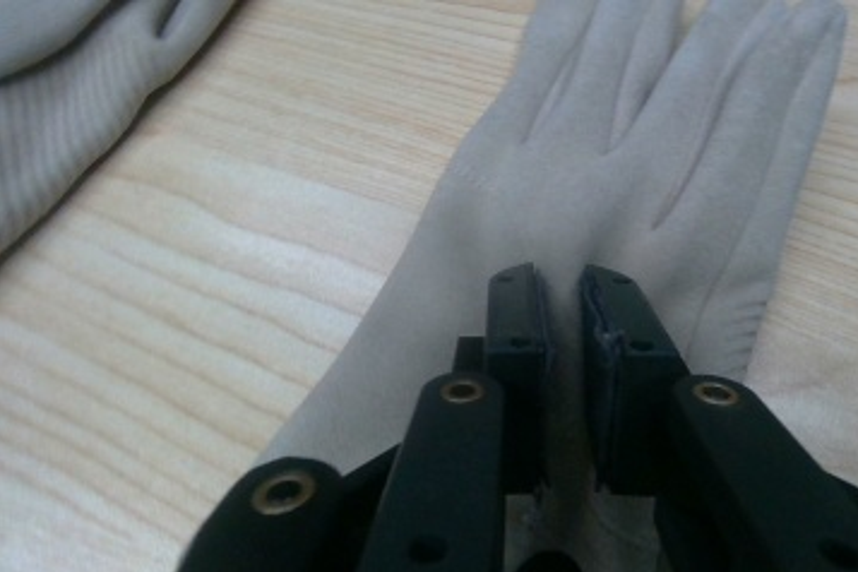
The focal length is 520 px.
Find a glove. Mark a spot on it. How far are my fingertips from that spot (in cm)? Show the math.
Where the fingertips would meet: pixel (547, 318), depth: about 11.2 cm
Glove: pixel (628, 164), depth: about 10.9 cm
Forward = object depth - fingertip depth = 10.9 - 11.2 = -0.3 cm
Right of the fingertips: about 1.7 cm
Down from the fingertips: about -3.2 cm
Distance = sqrt(forward^2 + right^2 + down^2) = sqrt((-0.3)^2 + 1.7^2 + (-3.2)^2) = 3.6 cm
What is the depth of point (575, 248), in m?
0.10
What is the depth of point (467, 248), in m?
0.10
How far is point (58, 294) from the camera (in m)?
0.12
